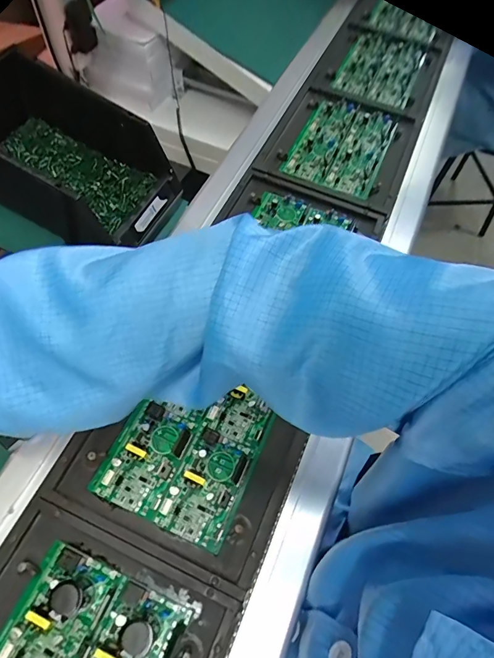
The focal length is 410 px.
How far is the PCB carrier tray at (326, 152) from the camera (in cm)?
69.4
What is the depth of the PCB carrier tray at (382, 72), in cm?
78.5
